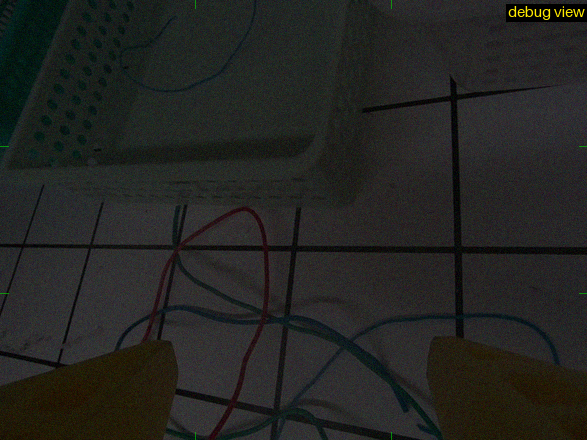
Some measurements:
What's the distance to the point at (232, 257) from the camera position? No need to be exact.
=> approximately 258 mm
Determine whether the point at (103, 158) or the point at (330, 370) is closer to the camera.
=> the point at (330, 370)
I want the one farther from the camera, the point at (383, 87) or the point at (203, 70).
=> the point at (203, 70)
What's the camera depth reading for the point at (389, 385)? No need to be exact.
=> approximately 193 mm
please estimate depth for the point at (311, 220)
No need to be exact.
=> approximately 242 mm
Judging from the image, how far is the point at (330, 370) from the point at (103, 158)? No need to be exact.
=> approximately 271 mm
